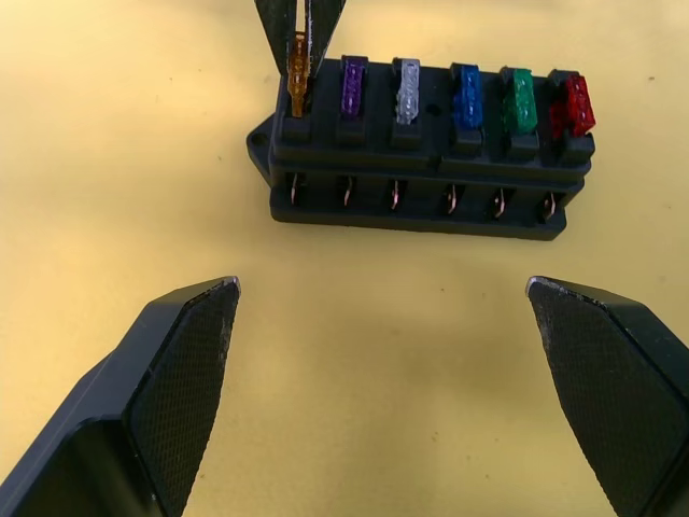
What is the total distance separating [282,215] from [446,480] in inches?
3.28

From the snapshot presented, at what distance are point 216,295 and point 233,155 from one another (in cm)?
7.0

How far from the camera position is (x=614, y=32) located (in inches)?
6.81

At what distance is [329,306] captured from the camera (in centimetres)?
12.4

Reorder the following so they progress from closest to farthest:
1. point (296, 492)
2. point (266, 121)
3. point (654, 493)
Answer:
point (654, 493), point (296, 492), point (266, 121)

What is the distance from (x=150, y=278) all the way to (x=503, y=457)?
10.7 cm

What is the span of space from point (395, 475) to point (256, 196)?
0.090 metres

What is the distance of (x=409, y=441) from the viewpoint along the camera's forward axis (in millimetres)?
108

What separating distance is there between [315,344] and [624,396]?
0.073 m

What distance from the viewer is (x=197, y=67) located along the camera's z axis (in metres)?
0.157

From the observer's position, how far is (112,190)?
13.6 centimetres

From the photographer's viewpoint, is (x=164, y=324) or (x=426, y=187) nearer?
(x=164, y=324)

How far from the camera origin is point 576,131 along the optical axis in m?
0.113

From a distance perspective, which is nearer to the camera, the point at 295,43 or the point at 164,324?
the point at 164,324

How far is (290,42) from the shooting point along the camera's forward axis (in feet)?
0.348

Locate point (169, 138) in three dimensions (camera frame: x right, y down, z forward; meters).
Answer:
(-0.059, -0.039, 0.145)

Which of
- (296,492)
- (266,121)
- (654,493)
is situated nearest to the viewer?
(654,493)

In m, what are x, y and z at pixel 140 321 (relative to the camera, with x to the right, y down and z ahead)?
(-0.034, 0.011, 0.071)

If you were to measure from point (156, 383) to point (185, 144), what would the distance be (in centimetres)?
10.2

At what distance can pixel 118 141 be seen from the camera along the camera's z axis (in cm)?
14.3

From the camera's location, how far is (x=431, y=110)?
122mm

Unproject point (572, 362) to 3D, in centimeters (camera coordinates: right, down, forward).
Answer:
(4.5, 2.1, 8.4)
